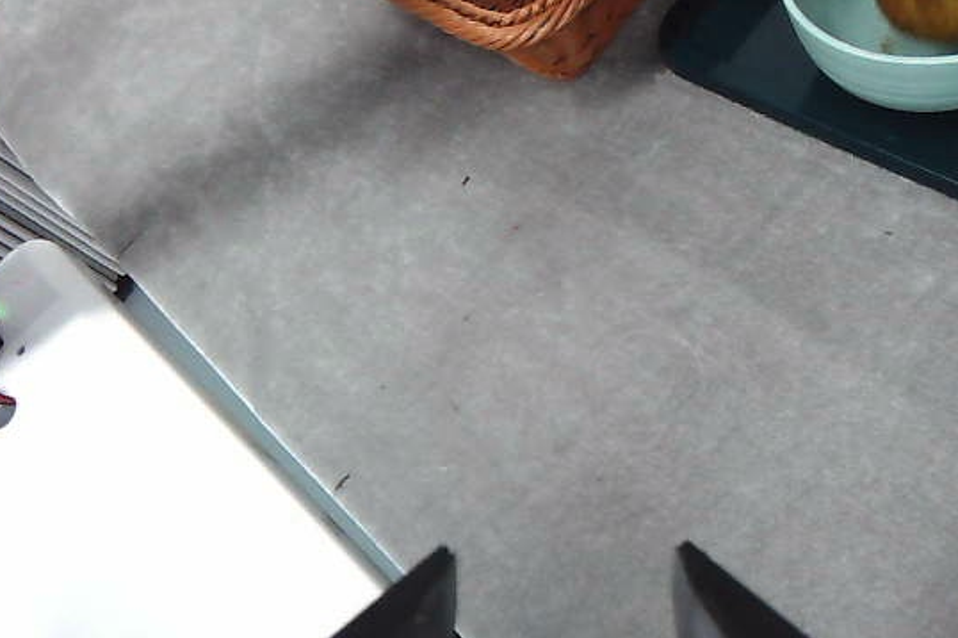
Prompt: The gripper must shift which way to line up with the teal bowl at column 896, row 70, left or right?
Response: right

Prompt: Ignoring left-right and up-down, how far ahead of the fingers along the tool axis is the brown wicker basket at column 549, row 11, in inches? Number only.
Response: 10.4

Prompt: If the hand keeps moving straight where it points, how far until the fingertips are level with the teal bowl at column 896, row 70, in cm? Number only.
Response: 19.5

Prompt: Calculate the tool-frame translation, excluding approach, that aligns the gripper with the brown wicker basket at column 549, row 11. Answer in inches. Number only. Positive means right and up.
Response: [-0.2, 3.7]

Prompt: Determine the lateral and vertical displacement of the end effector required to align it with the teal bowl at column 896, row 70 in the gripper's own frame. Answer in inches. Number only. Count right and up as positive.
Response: [4.6, 2.8]

